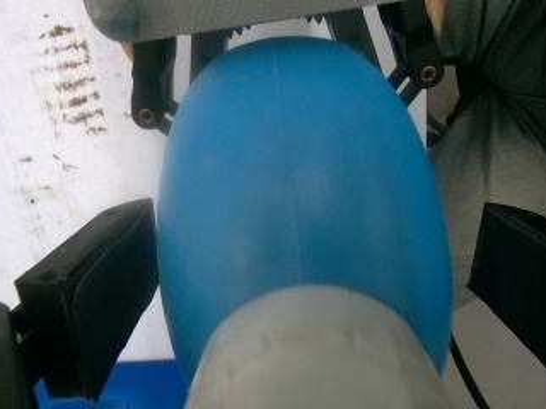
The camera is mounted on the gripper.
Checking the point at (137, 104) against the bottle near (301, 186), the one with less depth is the bottle near (301, 186).
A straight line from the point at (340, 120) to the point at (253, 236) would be 0.03m long.
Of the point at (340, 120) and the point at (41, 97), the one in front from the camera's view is the point at (340, 120).
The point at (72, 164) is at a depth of 0.27m.
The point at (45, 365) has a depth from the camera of 0.07m.
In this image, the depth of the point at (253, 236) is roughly 0.07m.
